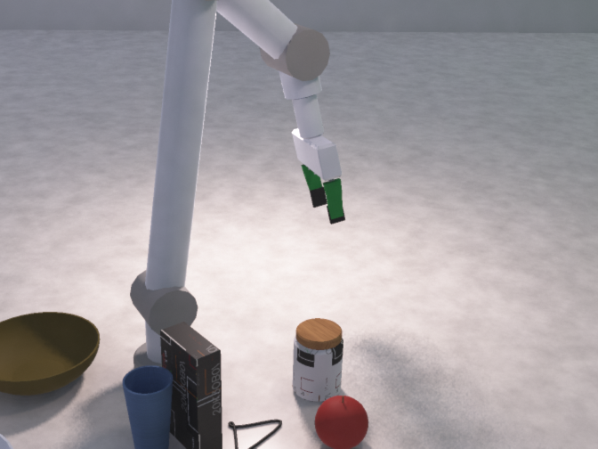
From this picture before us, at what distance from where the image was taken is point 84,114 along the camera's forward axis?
254.5 cm

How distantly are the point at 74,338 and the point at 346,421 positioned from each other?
19.77 inches

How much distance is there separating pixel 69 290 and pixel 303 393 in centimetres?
55.2

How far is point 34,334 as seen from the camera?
50.72 inches

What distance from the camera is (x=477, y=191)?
2010mm

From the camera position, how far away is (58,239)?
1684mm

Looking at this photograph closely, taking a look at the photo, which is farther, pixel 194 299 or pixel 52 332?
pixel 52 332

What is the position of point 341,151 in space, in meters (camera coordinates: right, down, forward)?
(0.125, -0.214, 2.274)

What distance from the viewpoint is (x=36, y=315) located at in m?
1.290

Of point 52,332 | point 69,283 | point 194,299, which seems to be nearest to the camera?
point 194,299

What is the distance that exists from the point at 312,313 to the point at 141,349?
0.336m

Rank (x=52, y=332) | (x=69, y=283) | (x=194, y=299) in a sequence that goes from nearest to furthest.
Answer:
1. (x=194, y=299)
2. (x=52, y=332)
3. (x=69, y=283)

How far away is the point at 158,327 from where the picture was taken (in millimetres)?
1158

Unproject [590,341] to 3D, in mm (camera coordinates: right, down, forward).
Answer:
(519, 208, 1361)

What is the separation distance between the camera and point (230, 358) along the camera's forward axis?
128.6cm

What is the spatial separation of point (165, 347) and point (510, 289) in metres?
0.771

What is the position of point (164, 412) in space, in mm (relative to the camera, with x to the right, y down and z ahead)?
(-181, 253, 1037)

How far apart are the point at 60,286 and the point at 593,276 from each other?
1.075 meters

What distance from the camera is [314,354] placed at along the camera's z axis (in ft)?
3.749

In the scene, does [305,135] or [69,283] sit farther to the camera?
[69,283]

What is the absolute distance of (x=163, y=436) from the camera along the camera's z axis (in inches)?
41.56

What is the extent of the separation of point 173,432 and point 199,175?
1050mm

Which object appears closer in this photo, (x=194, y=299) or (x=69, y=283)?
(x=194, y=299)
